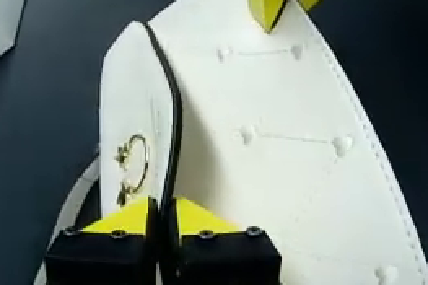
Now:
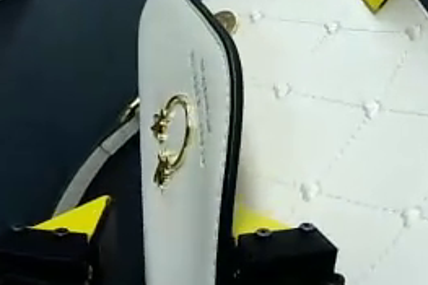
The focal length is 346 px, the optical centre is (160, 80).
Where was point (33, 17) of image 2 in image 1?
[13, 79]
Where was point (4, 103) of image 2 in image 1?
[1, 164]
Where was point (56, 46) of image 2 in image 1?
[34, 104]
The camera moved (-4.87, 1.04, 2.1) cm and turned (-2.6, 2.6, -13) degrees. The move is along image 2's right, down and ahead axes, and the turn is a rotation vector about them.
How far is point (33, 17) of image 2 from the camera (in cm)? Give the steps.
Same point in image 1: (13, 79)
Lens distortion: too large to triangulate
Estimated depth ≈ 37.3 cm
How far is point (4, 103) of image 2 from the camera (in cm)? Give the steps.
Same point in image 1: (1, 164)
Lens distortion: too large to triangulate
Estimated depth ≈ 30.3 cm
